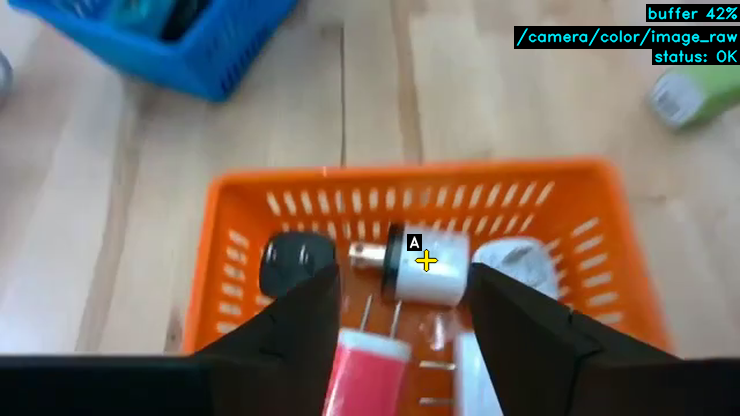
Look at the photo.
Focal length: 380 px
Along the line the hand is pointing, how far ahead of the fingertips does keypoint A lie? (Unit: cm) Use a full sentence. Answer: Moving straight along its axis, the tool tip reaches the level of keypoint A after 3.7 cm.
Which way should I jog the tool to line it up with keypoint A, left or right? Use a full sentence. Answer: With respect to the fingers, keypoint A is located on the right.
